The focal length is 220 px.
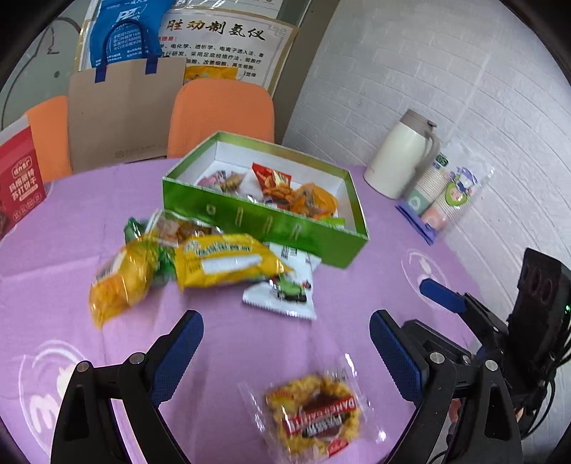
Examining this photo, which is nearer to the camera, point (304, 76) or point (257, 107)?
point (257, 107)

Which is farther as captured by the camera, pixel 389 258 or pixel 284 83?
pixel 284 83

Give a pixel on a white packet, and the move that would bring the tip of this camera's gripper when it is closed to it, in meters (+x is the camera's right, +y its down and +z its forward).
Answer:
(289, 282), offset (0.003, -0.002, 0.100)

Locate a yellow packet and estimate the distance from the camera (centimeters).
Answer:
(228, 261), 19.4 centimeters

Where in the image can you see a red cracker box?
[18,186]

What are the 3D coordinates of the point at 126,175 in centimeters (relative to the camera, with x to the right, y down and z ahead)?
(-29.4, -13.9, 30.5)

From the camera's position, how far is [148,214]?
0.267m

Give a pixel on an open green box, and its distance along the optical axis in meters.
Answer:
[264,221], 0.261 meters

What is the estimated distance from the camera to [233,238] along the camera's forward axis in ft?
0.781

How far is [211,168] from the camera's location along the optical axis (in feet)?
1.269

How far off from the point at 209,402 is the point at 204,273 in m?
0.117

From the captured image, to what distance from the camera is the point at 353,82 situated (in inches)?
24.62

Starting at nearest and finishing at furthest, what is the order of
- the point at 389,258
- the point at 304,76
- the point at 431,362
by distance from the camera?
the point at 431,362
the point at 389,258
the point at 304,76

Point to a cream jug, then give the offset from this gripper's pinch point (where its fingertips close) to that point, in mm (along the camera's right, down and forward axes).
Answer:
(400, 157), offset (289, -275, 342)

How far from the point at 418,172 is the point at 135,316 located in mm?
629

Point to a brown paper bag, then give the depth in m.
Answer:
(121, 114), 0.439 m

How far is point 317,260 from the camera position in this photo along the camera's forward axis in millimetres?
281

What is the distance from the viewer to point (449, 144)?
395 millimetres

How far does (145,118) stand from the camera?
1.650ft

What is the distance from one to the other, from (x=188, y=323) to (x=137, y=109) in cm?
74.2

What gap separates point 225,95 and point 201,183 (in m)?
0.476

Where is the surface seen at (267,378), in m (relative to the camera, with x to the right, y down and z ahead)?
(-0.019, 0.121, 0.184)

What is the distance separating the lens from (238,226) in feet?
0.890
